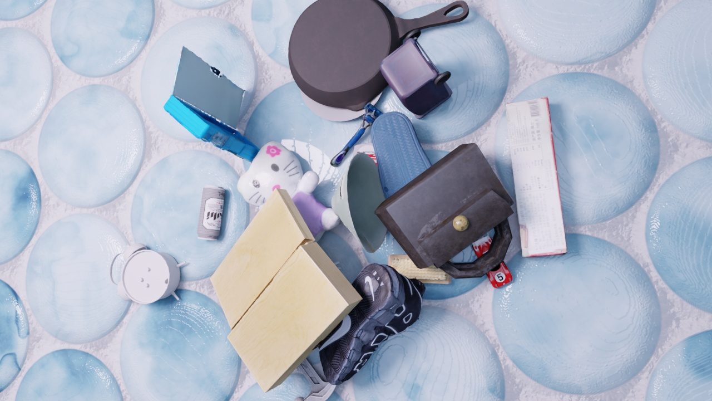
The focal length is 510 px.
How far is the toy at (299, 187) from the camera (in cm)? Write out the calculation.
Edge pixels: (251, 162), (338, 224)
Real size across the view: about 20.2 cm
Apparent size = sqrt((338 - 251)^2 + (224 - 162)^2) = 107 px
Distance = focal length * real size / apparent size = 510 * 20.2 / 107 = 96.3 cm
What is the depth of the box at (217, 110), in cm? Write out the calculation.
Edge pixels: (173, 88), (259, 149)
Real size across the view: about 19.1 cm
Apparent size = sqrt((259 - 173)^2 + (149 - 88)^2) = 105 px
Distance = focal length * real size / apparent size = 510 * 19.1 / 105 = 92.8 cm
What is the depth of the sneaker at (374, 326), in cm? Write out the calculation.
Edge pixels: (391, 266), (332, 384)
Real size across the view: about 23.1 cm
Apparent size = sqrt((391 - 332)^2 + (384 - 266)^2) = 132 px
Distance = focal length * real size / apparent size = 510 * 23.1 / 132 = 89.2 cm
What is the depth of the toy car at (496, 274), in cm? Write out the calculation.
Edge pixels: (479, 238), (504, 285)
Real size across the view: about 9.4 cm
Apparent size = sqrt((504 - 479)^2 + (285 - 238)^2) = 53 px
Distance = focal length * real size / apparent size = 510 * 9.4 / 53 = 90.5 cm
